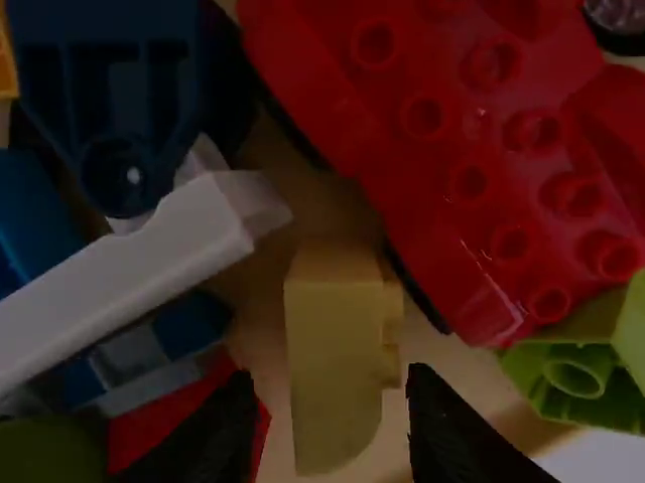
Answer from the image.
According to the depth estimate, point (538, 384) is 0.106 m from the camera.
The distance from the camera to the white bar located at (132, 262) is 0.069 m.
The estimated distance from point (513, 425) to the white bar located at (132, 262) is 0.118 m.
